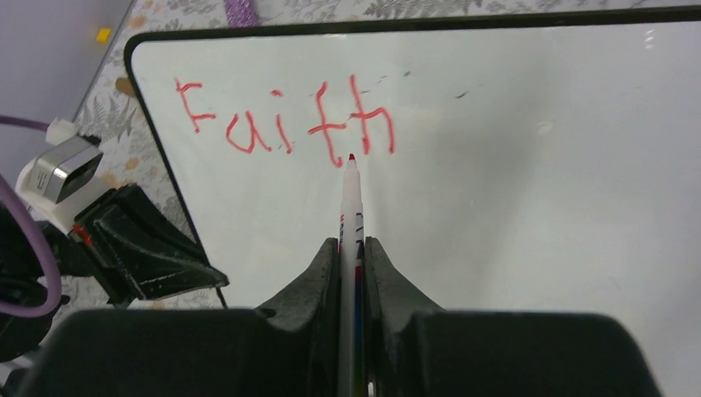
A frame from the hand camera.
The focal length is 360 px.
**Which is nearest the camera out of the point at (256,198) and the point at (452,157)?**
the point at (452,157)

**Is the point at (328,207) less than 20 cm away from where the picture was taken? True or false?**
false

**Would you say the point at (663,35) sits under 7 cm away from the camera? True or false?**
false

**For the point at (124,78) and the point at (78,236), whose distance to the camera is larger?**
the point at (124,78)

**Give the 3D distance separating the point at (268,179) and the point at (663,35).**
approx. 24.1 cm

**Give me the range from the camera to the point at (268,179).**
approx. 27.4 cm

